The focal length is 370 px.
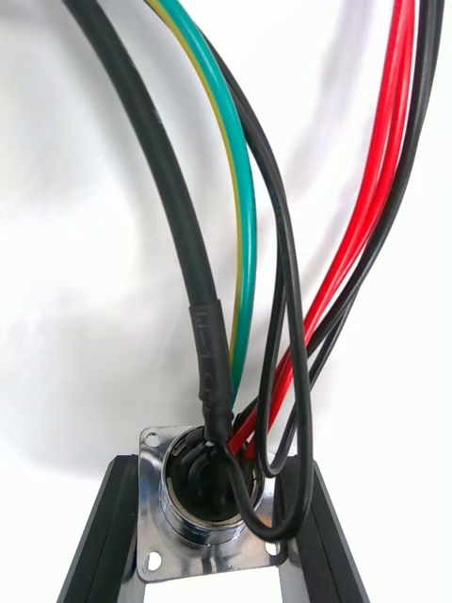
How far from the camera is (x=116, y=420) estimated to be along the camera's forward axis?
0.112 metres

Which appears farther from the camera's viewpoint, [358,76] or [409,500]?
[409,500]

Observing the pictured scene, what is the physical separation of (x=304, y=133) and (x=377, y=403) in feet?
0.243

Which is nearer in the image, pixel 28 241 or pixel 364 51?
pixel 364 51

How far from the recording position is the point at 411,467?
111mm

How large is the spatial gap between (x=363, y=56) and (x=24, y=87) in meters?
0.072

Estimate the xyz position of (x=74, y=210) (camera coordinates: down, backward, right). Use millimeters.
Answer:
(-22, -89, -36)

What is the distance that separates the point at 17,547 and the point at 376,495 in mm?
133

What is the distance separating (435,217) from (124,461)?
0.099 meters

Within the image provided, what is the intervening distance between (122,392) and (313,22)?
10.1cm

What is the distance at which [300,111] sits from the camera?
0.254 feet

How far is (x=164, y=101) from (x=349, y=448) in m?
0.105

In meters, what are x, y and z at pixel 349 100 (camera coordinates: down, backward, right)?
(-0.041, -0.076, 0.026)

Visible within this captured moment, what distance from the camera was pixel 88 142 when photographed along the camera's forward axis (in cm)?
8.3

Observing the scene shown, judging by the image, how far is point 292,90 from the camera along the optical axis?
76 mm

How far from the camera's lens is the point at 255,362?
4.06 inches

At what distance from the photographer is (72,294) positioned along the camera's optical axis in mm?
97

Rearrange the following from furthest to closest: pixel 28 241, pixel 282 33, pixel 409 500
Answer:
1. pixel 409 500
2. pixel 28 241
3. pixel 282 33

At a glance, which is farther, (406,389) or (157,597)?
(157,597)

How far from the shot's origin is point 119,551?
7.8 cm

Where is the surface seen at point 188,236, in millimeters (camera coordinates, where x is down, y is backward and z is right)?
(-11, -62, -6)

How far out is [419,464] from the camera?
4.36 inches

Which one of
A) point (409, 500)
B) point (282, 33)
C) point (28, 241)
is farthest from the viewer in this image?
point (409, 500)
